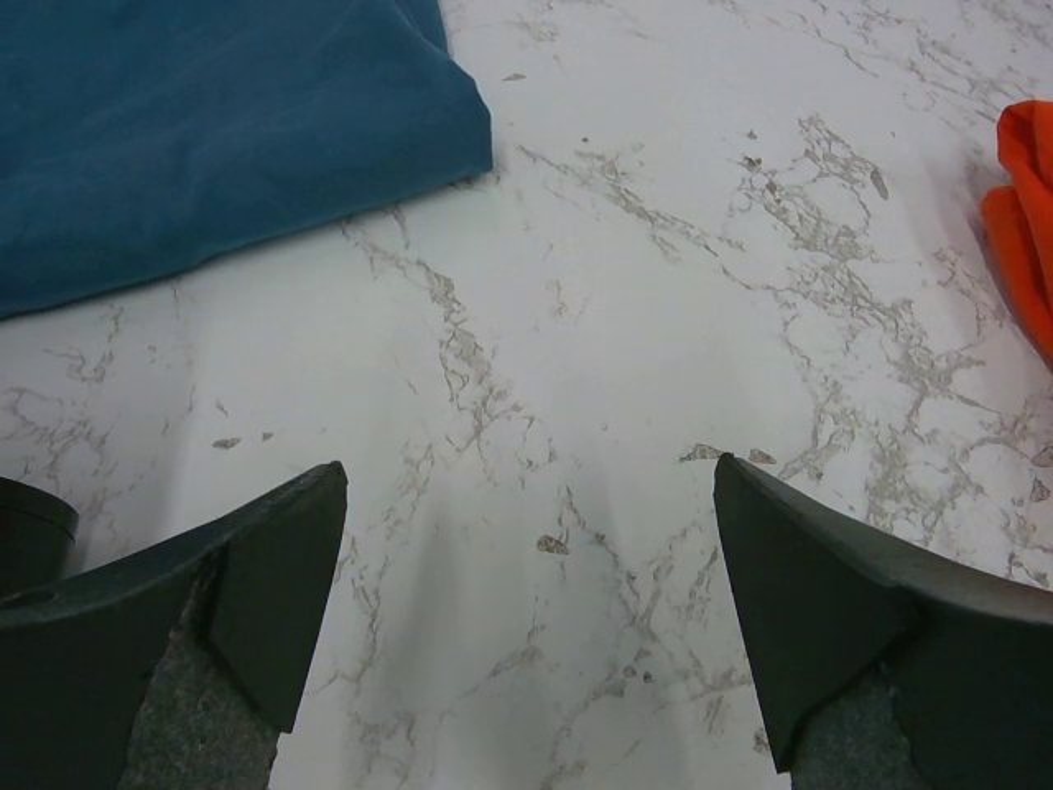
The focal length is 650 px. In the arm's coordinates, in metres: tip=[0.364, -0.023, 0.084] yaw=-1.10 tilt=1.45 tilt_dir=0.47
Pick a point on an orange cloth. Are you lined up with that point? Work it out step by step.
Orange cloth: at (1017, 213)
Going straight down, the gripper lands at: (543, 573)
Error right in the picture ≈ 0.186 m
Error up in the picture ≈ 0.127 m
Picture right, in the arm's axes = (cos(yaw), sin(yaw)) = (cos(-1.10), sin(-1.10)) = (0.454, -0.891)
Picture up, in the arm's axes = (-sin(yaw), cos(yaw)) = (0.891, 0.454)
Move = error right × picture right + error up × picture up = 0.186 × (0.454, -0.891) + 0.127 × (0.891, 0.454) = (0.198, -0.108) m
Target = tip + move = (0.364, -0.023) + (0.198, -0.108) = (0.562, -0.131) m
Distance to move = √(0.198² + (-0.108)²) = 0.226 m
Lined up (within 0.02 m)? 0.226 ≥ 0.02, so no
